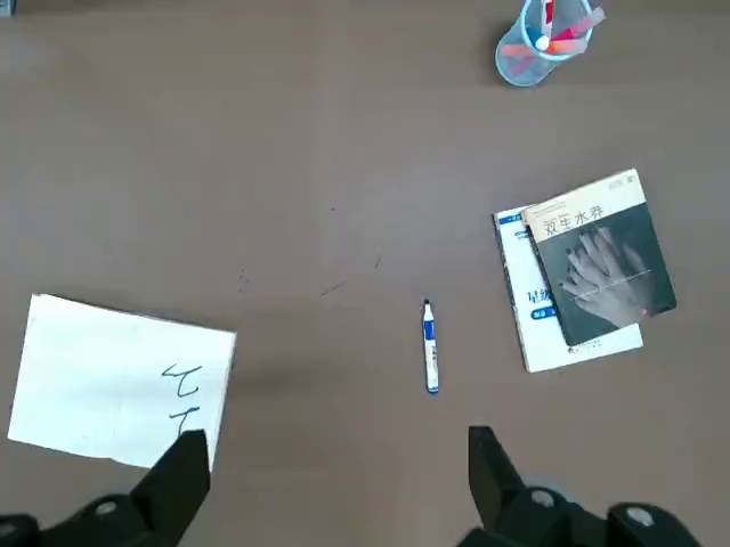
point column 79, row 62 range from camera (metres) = 0.611
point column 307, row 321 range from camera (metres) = 0.637
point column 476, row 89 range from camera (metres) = 0.627
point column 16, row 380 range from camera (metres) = 0.628
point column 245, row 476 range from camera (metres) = 0.646
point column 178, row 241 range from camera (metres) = 0.626
